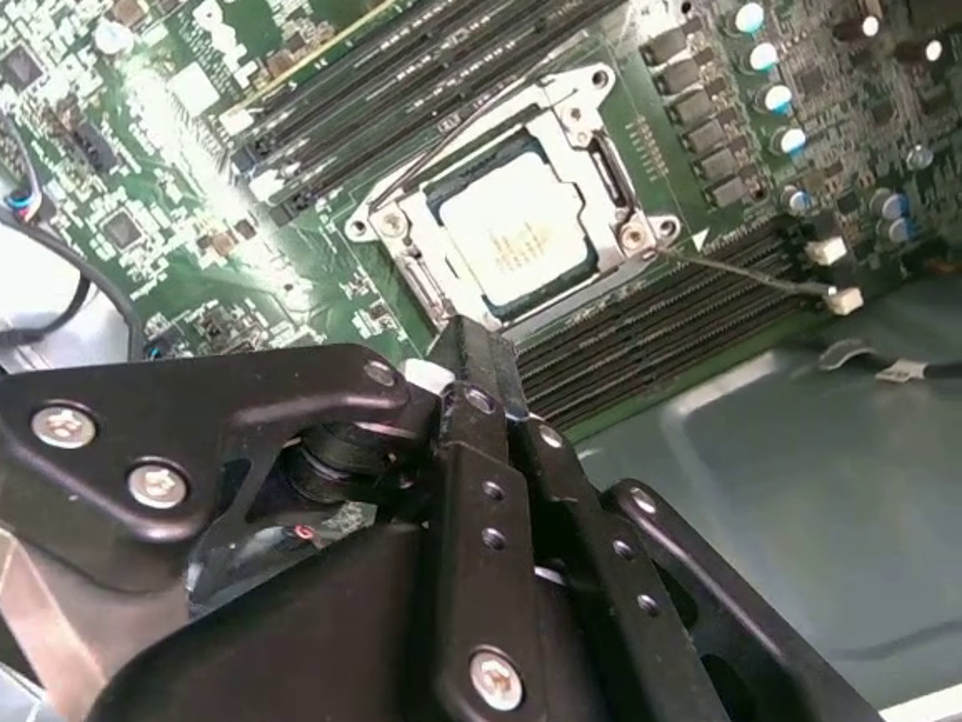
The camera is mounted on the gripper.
(1) Looking at the picture, what's the actual width of the cpu? I need it in mm. Just the number.
Solution: 45
(2) Please tell me the depth of the cpu as seen from the camera. I need it in mm. Just the number.
Solution: 231
